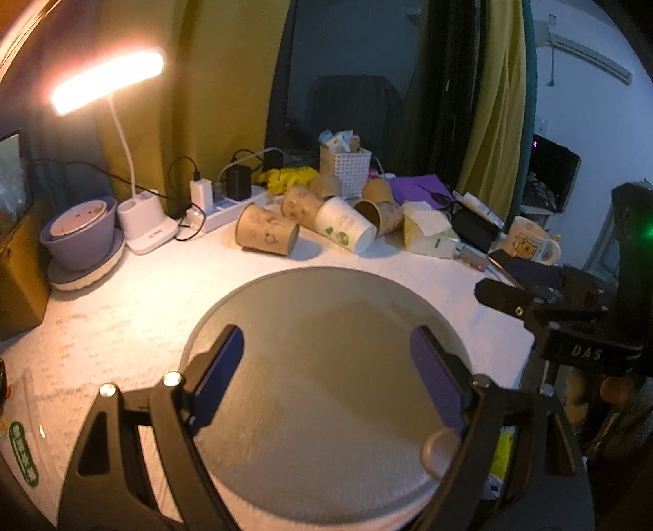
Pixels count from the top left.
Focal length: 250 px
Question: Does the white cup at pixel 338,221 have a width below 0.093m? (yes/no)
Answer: yes

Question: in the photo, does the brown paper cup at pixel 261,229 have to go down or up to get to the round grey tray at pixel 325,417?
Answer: down

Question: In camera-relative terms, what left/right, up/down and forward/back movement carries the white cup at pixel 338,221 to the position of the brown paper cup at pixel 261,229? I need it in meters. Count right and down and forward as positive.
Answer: -0.113, 0.015, -0.033

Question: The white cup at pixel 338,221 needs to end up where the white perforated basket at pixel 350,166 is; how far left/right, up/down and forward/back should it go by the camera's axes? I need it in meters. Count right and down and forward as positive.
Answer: 0.036, -0.155, 0.152

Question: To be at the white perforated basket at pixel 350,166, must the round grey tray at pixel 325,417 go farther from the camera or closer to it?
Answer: farther

